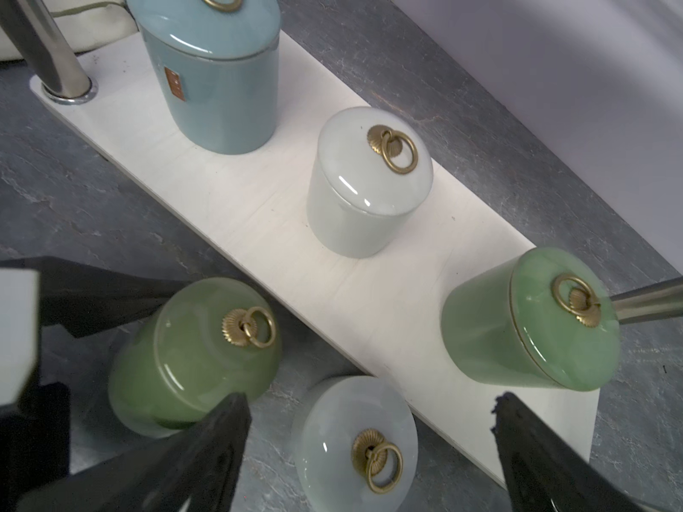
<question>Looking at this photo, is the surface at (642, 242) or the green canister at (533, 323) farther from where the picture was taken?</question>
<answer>The surface at (642, 242).</answer>
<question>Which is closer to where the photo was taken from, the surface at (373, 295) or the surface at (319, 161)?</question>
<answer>The surface at (319, 161).</answer>
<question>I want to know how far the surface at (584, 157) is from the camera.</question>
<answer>Roughly 0.437m.</answer>
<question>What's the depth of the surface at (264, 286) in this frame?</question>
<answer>Roughly 0.219m.</answer>
